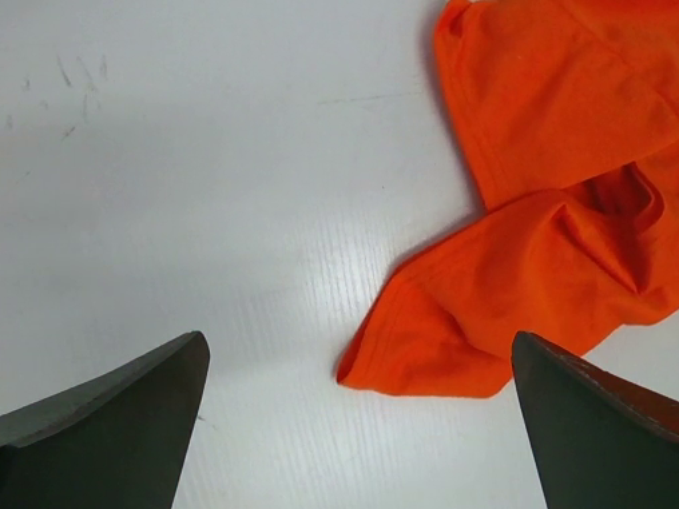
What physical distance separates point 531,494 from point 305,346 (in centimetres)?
20.0

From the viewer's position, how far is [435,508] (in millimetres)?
343

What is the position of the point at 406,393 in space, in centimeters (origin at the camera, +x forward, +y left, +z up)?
(32.2, -4.2, -8.7)

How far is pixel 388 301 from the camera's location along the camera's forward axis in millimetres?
324

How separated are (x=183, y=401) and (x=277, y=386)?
0.19 meters

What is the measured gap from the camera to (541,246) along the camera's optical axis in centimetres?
32.3

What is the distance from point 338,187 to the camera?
325 millimetres

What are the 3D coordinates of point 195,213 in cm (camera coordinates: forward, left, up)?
(30.7, 8.2, 2.3)

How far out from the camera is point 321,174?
0.32m

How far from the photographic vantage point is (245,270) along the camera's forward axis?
12.33 inches

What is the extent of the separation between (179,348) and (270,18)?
245 millimetres

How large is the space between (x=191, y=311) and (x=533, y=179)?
0.22 meters

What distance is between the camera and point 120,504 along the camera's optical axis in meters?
0.10

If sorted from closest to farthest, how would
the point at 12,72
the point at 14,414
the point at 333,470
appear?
the point at 14,414
the point at 12,72
the point at 333,470

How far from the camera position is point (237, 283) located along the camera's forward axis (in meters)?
0.31

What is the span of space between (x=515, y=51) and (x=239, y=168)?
181 mm

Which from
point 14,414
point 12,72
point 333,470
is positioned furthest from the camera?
point 333,470

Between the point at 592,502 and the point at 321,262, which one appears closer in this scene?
the point at 592,502

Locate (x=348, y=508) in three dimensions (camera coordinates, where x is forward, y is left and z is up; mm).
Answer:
(329, -6, -164)

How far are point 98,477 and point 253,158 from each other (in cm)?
24.3

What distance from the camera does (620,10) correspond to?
0.33m

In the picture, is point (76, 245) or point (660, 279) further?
point (660, 279)

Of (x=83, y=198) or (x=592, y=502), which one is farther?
(x=83, y=198)
